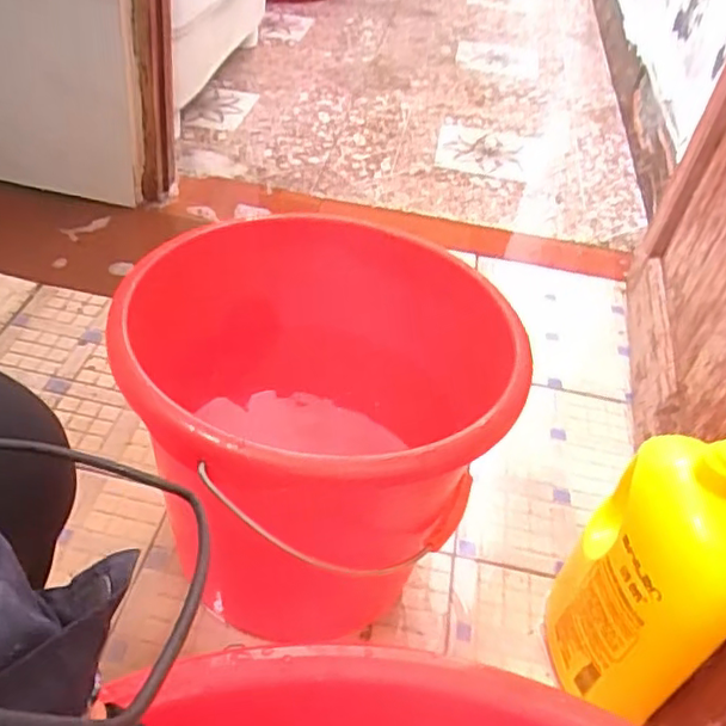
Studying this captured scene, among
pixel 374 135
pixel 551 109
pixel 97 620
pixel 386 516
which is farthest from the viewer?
pixel 551 109

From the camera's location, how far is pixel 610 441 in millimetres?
893

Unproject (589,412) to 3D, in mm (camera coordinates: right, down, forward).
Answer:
(284, 65, 937)

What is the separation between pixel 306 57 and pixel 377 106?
1.577ft

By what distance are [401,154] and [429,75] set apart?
63.4 centimetres

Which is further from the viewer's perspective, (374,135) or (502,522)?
(374,135)

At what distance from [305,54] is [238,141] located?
29.10 inches

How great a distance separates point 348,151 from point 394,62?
0.87 meters

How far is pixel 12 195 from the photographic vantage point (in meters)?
1.15

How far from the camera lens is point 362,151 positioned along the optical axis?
1.50m

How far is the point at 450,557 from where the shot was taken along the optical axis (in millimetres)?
717

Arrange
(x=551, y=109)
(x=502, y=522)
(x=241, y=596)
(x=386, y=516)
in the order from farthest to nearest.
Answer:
(x=551, y=109)
(x=502, y=522)
(x=241, y=596)
(x=386, y=516)

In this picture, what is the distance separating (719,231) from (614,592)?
1.709 ft

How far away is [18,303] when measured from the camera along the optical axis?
91.8cm

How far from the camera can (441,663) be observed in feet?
1.38

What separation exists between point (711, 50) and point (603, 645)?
125.6 centimetres

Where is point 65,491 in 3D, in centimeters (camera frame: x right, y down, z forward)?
(-15.8, 6.8, 36.2)

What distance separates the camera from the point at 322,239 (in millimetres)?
631

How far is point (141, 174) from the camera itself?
112.5 cm

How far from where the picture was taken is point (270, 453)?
42.2 centimetres

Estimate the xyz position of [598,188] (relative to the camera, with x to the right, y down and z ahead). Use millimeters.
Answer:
(463, -343, 1517)

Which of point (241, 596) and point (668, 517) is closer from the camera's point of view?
point (668, 517)

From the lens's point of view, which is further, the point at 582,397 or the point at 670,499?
the point at 582,397
